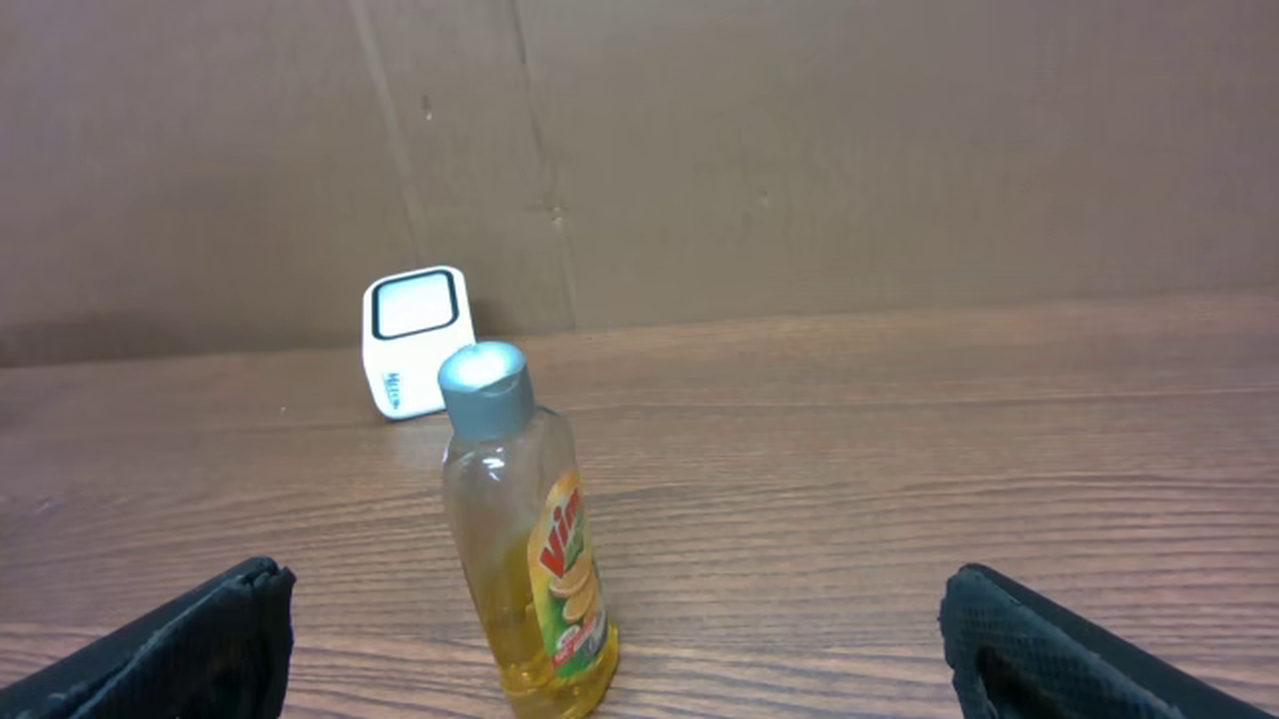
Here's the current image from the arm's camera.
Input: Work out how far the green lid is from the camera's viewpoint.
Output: 8.5 inches
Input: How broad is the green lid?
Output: 1.2 inches
